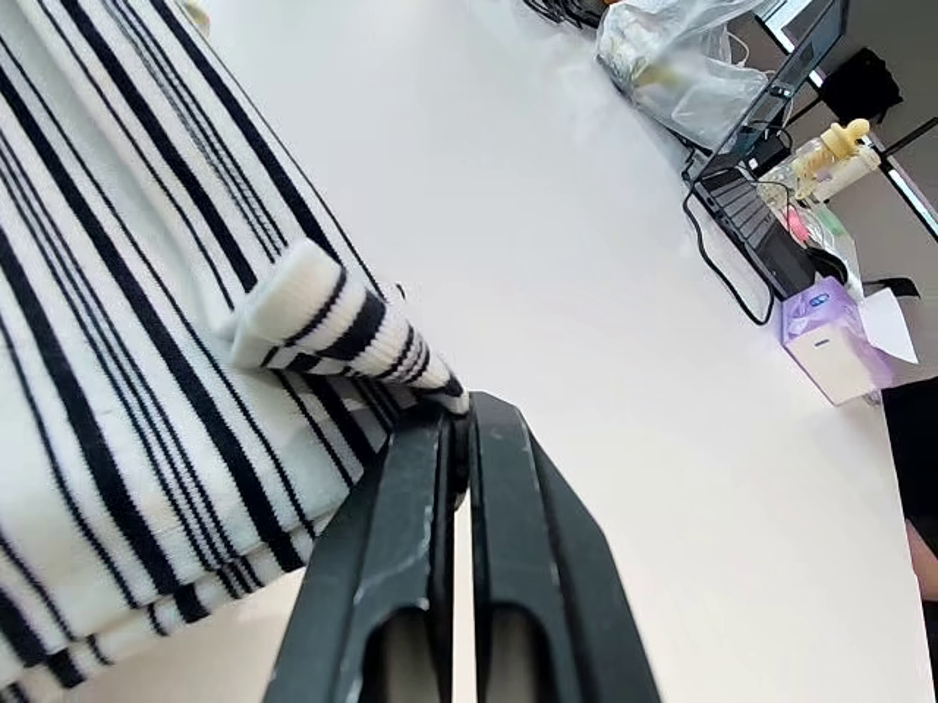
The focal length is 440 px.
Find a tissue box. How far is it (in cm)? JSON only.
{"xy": [822, 322], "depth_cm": 46.9}
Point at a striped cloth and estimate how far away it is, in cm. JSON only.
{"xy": [178, 472], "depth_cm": 7.6}
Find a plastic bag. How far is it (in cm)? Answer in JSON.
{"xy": [663, 50], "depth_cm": 58.4}
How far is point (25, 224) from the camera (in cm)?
8.1
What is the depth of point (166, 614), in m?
0.08
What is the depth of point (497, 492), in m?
0.07
